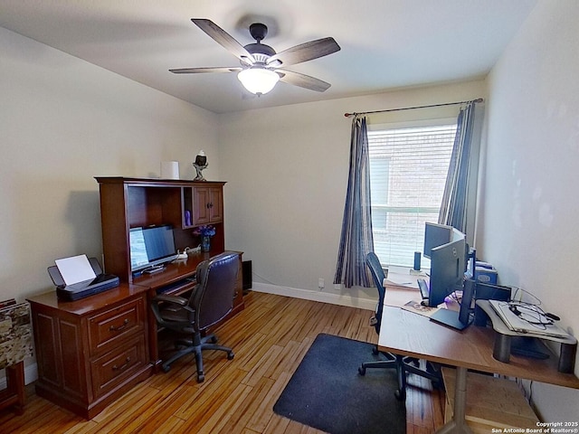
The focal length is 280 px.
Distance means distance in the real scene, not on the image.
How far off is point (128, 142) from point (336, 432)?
10.3ft

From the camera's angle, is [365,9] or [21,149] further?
[21,149]

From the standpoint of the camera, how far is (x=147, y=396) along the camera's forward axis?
2078 mm

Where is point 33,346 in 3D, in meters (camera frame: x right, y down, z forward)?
(-1.96, 1.00, 2.14)

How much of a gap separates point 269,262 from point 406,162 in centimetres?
228

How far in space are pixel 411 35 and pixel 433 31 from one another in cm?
15

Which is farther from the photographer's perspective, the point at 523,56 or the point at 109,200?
the point at 109,200

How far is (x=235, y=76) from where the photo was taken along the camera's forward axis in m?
2.81

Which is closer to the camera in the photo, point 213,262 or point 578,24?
point 578,24

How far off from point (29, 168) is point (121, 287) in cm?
116

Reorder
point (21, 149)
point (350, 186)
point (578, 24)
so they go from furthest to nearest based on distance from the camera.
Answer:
point (350, 186)
point (21, 149)
point (578, 24)

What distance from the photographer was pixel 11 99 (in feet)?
6.75

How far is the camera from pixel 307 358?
2549mm

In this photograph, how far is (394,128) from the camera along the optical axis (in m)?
3.26

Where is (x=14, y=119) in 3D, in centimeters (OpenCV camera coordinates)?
(-204, -72, 207)

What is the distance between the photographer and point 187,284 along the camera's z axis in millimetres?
2658

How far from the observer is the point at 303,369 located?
239 centimetres

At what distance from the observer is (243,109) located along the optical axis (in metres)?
4.00

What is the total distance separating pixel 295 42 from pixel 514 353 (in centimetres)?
239

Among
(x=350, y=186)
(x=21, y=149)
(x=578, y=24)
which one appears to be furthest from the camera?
(x=350, y=186)

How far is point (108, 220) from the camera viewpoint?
2426mm

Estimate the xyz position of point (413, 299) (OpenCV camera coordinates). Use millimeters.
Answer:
(911, 606, 2045)

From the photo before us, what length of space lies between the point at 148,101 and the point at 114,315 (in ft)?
7.53
